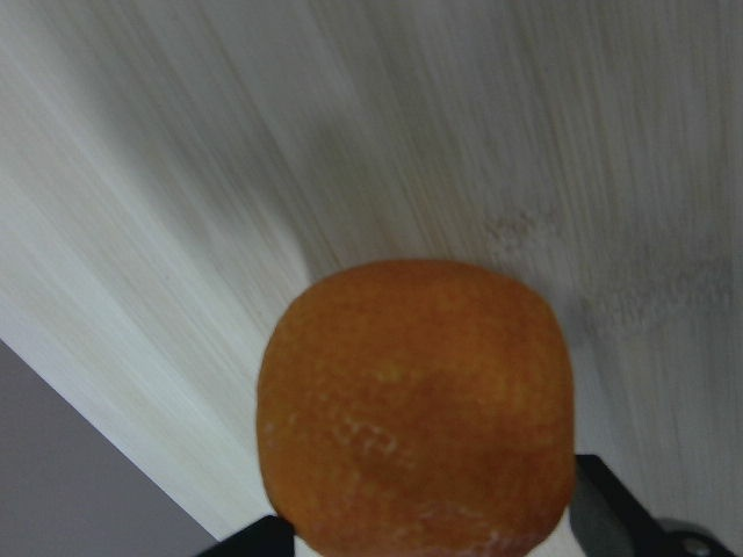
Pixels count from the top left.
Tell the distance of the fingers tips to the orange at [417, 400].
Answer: 2.1 inches
